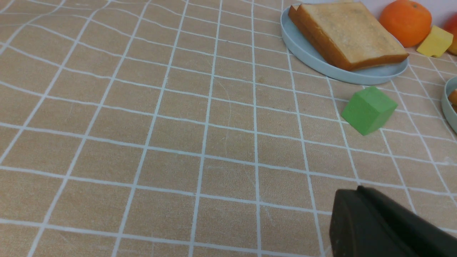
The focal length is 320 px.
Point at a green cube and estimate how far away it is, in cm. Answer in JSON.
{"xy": [370, 108], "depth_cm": 31.8}
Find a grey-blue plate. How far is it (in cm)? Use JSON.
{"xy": [376, 75], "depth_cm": 41.1}
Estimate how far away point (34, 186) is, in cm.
22.0
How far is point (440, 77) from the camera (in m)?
0.462
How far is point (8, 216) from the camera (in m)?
0.203
